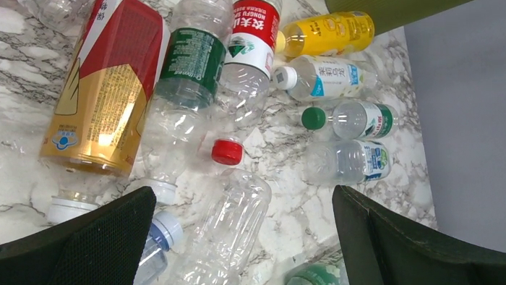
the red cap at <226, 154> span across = 3 centimetres
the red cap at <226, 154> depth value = 32 centimetres
